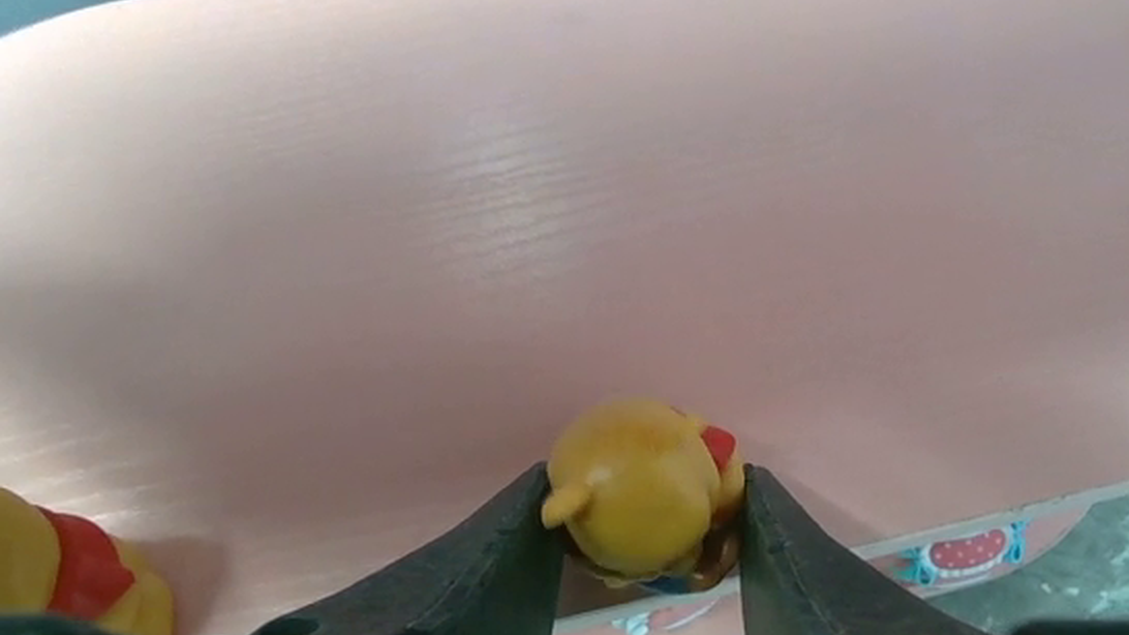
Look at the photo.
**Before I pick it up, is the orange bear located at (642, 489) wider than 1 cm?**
yes

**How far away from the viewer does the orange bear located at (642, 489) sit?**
Somewhere near 4.6 in.

